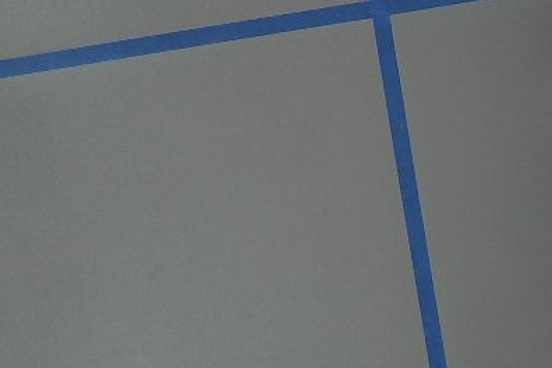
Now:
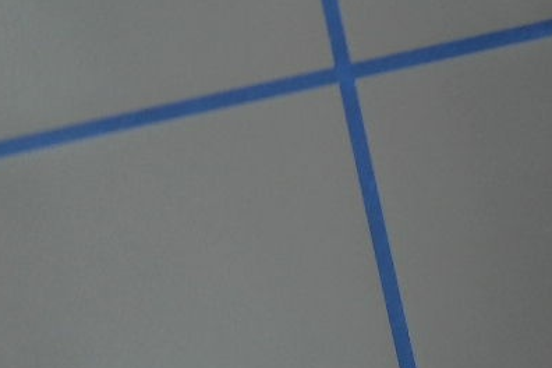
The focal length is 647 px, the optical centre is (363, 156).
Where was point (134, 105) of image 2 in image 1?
[156, 30]
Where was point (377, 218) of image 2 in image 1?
[405, 161]
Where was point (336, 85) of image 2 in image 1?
[370, 20]
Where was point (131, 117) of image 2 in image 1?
[153, 44]
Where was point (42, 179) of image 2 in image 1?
[57, 104]
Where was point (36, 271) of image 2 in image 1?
[48, 200]
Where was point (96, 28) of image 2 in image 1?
out of view
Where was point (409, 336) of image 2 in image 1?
[432, 284]
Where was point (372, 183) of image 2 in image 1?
[403, 124]
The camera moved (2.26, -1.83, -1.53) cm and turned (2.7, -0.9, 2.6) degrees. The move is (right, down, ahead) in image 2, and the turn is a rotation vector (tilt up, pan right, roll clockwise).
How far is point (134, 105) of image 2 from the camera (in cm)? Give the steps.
In image 1: (156, 30)
Lens distortion: small
With the camera's turn undone = (156, 30) rotated by (-2.7, 0.9, -2.6) degrees = (164, 71)
Shift in y = 71 − 105 = -34 px
Pixels from centre = 71 − 156 = -85 px
Depth = (focal length × move down − pixels from centre × move ahead) ÷ shift = (647 × (-1.83) − (-85) × (-1.53)) ÷ (-34) = (-1184.01 − 130.05) ÷ (-34) = -1314.06 ÷ (-34) = 38.6 cm
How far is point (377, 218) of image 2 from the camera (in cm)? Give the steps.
In image 1: (405, 161)
Lens distortion: small
With the camera's turn undone = (405, 161) rotated by (-2.7, 0.9, -2.6) degrees = (416, 189)
Shift in x = 416 − 377 = 39 px
Pixels from centre = 416 − 363 = 53 px
Depth = (focal length × move right − pixels from centre × move ahead) ÷ shift = (647 × 2.26 − 53 × (-1.53)) ÷ 39 = (1462.22 − (-81.09)) ÷ 39 = 1543.31 ÷ 39 = 39.6 cm
